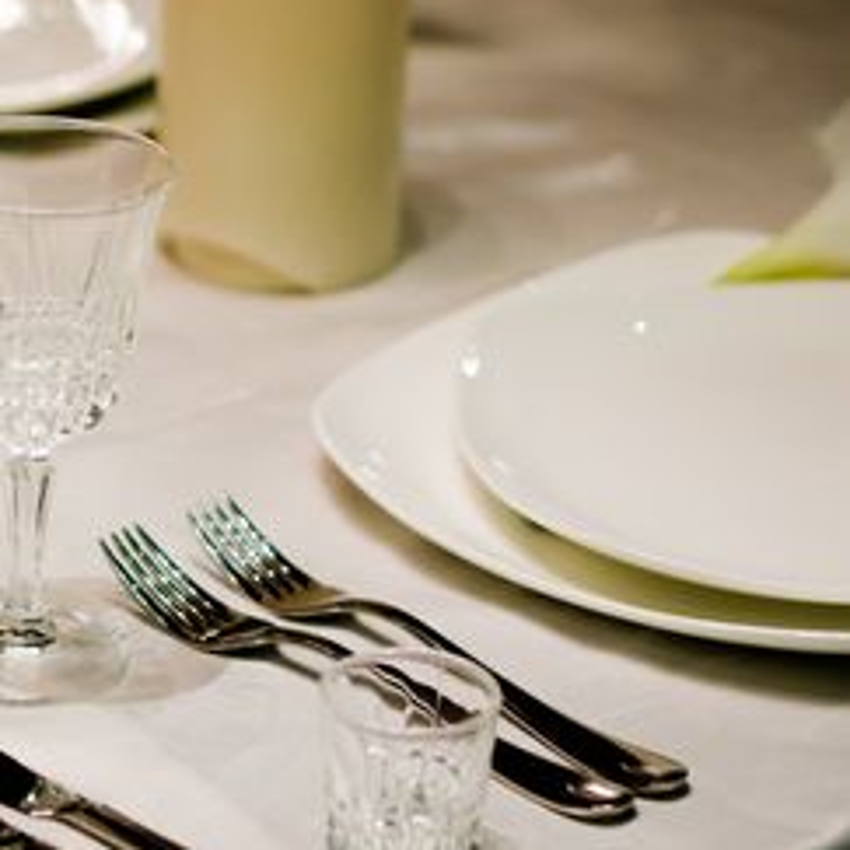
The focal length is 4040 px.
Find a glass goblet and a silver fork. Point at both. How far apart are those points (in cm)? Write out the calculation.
Glass goblet: at (36, 362), depth ≈ 115.6 cm
Silver fork: at (264, 645), depth ≈ 118.4 cm
Offset in the image plane ≈ 10.6 cm
Depth offset = 118.4 - 115.6 = 2.8 cm
Total distance = √(offset in the image plane² + depth offset²) = √(10.6² + 2.8²) = 11.0 cm
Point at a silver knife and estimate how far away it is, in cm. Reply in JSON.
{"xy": [120, 834], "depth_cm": 106.8}
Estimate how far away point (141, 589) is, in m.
1.208
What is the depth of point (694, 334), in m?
1.336
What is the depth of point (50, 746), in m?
1.128
